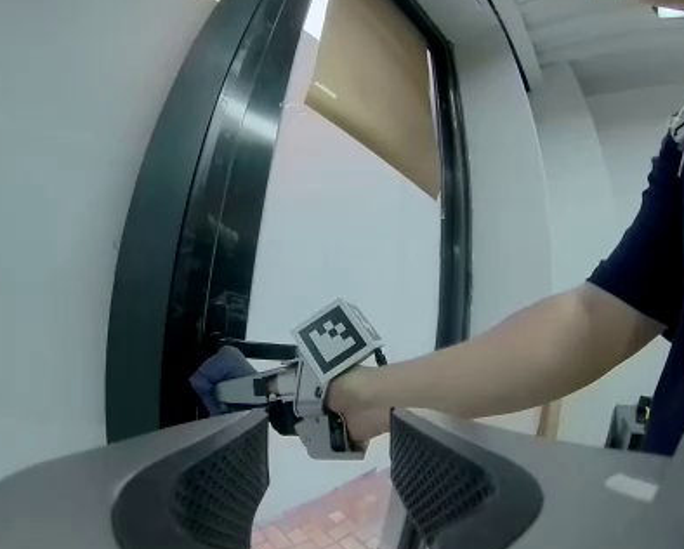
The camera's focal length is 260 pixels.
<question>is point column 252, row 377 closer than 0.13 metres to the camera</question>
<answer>no</answer>
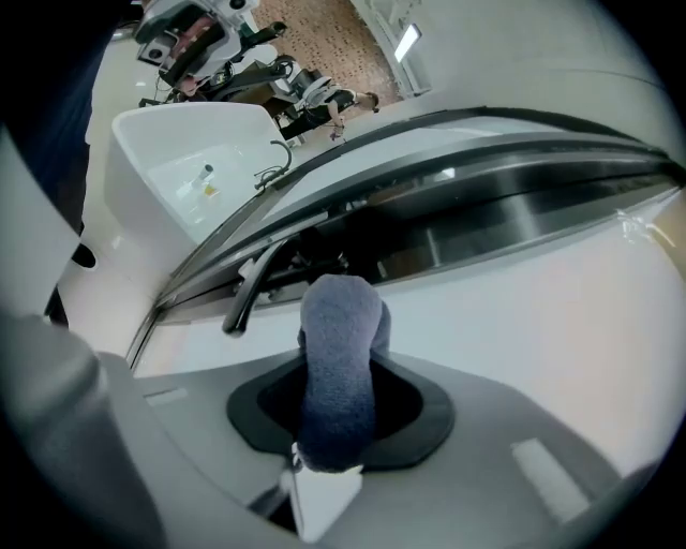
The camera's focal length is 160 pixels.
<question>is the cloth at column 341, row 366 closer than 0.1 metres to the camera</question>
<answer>yes</answer>
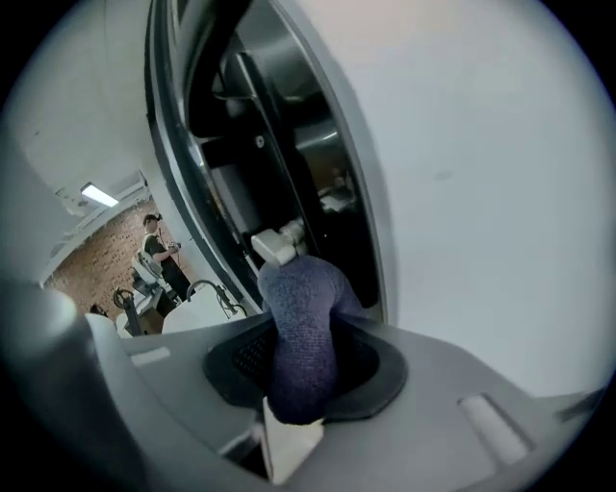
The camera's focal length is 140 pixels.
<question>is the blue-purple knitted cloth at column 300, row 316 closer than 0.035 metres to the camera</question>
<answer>no</answer>
